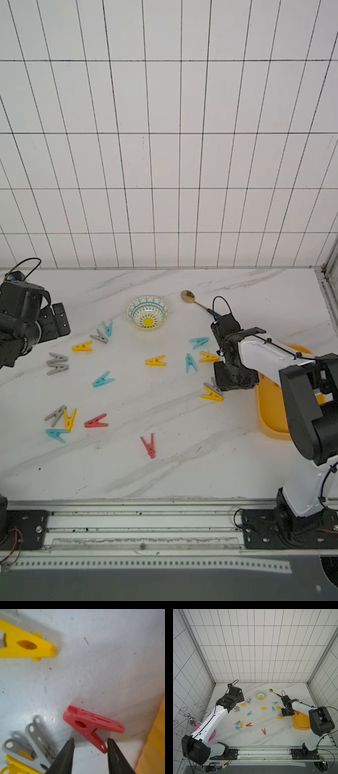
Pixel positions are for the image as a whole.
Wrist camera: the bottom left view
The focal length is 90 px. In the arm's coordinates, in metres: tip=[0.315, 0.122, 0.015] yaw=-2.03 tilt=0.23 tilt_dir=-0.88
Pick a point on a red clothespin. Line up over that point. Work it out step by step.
Red clothespin: at (86, 723)
Spot straight below the gripper: (91, 743)
Offset right in the image ≈ -0.006 m
Offset up in the image ≈ 0.030 m
Image right, in the arm's axes = (cos(yaw), sin(yaw)) = (cos(-2.03), sin(-2.03)) = (-0.443, -0.896)
Image up, in the arm's axes = (-sin(yaw), cos(yaw)) = (0.896, -0.443)
Move = offset right × image right + offset up × image up = -0.006 × (-0.443, -0.896) + 0.030 × (0.896, -0.443) = (0.030, -0.008) m
Goal = tip + move = (0.315, 0.122) + (0.030, -0.008) = (0.345, 0.114) m
Length of the move = √(0.030² + (-0.008)²) = 0.031 m
Lined up before the move (within 0.02 m)? 0.031 ≥ 0.02, so no
